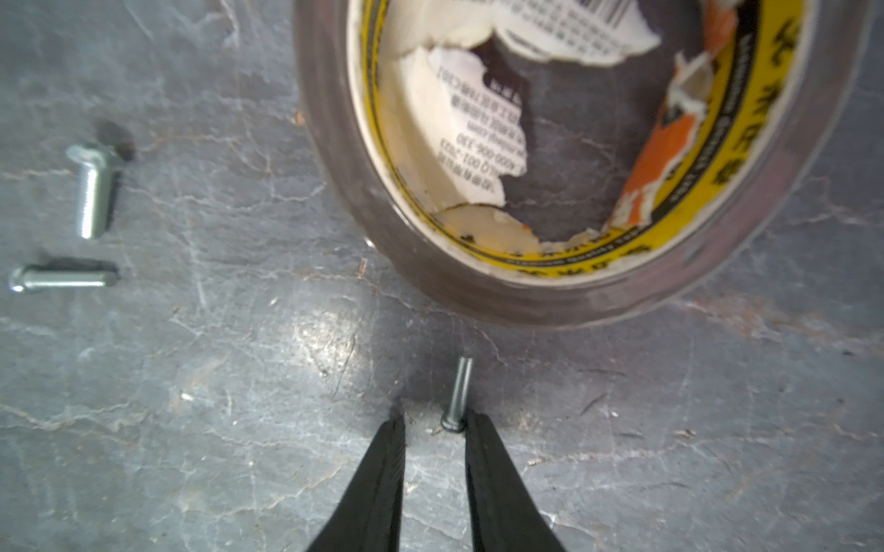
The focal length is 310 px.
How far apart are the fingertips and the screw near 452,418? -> 0.8 cm
